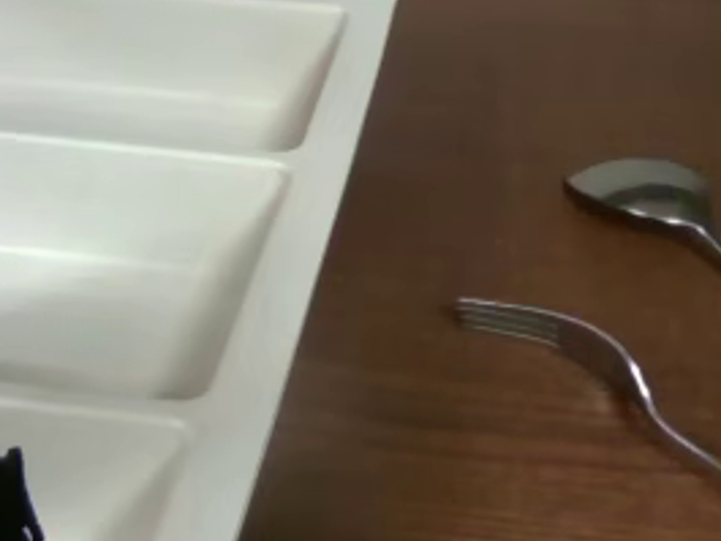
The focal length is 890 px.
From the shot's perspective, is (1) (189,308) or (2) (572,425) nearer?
(2) (572,425)

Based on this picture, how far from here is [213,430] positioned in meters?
0.23

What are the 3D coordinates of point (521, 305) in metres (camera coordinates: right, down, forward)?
(0.058, 0.012, 0.316)

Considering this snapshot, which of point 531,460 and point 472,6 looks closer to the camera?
point 531,460

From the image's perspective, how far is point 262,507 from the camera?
267 millimetres

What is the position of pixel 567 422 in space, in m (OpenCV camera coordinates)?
(0.066, 0.048, 0.282)

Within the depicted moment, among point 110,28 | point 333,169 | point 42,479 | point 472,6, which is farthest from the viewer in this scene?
point 472,6

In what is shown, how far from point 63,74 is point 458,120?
179 mm

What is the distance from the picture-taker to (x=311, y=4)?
0.37 m

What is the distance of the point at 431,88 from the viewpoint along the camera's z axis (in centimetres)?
41.4

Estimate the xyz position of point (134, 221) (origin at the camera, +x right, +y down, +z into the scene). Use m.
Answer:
(-0.079, -0.018, 0.321)

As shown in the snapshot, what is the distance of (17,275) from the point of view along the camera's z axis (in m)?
0.33

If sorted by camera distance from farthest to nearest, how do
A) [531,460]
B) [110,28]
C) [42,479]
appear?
[110,28]
[531,460]
[42,479]

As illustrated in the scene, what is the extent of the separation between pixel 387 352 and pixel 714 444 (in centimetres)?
10.9

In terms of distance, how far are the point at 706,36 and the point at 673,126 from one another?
0.09 m

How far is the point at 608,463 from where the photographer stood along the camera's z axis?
27.1 centimetres

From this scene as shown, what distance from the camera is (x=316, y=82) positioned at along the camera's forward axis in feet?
1.26

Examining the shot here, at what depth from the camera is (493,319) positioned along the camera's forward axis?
31.2 cm

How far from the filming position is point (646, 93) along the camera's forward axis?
1.336 ft

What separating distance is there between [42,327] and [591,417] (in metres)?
0.19

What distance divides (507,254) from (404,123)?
9.2cm

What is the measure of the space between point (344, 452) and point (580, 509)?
0.07 m
